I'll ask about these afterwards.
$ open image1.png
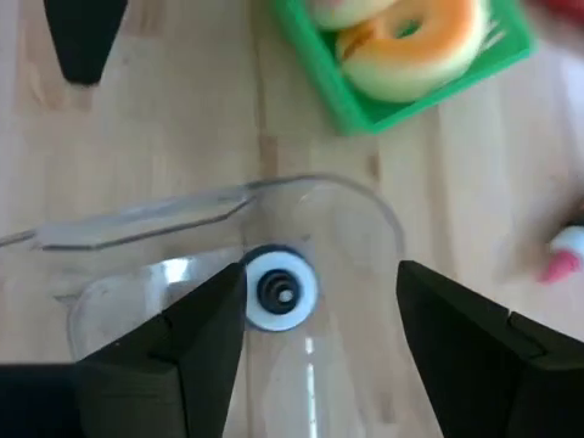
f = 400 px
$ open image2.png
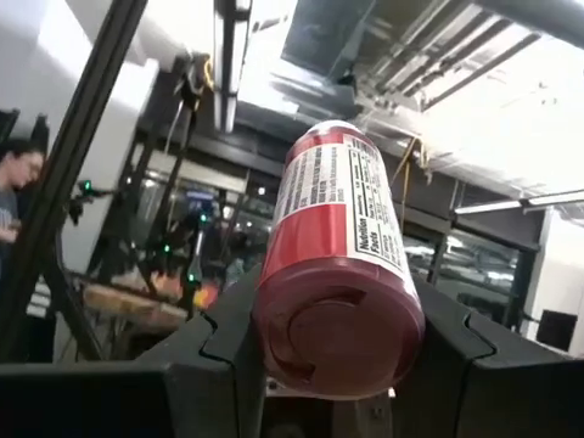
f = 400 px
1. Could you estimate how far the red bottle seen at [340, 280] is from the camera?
2.9 in
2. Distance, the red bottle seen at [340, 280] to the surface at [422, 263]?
195.2 in
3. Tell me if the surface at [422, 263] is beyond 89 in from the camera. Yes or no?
Yes
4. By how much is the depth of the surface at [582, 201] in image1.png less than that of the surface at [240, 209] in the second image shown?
143.7 in
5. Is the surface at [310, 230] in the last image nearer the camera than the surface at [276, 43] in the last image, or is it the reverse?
The surface at [310, 230] in the last image
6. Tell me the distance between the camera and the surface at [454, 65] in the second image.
122.9 in
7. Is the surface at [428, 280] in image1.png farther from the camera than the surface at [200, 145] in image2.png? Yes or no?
No
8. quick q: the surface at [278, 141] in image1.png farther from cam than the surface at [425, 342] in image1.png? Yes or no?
Yes
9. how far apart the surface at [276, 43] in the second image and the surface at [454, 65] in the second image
57.7 in
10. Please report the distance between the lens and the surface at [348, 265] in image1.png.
9.6 in
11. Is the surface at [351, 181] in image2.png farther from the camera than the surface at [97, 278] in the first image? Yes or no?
No
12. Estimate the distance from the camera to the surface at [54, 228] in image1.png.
8.9 in
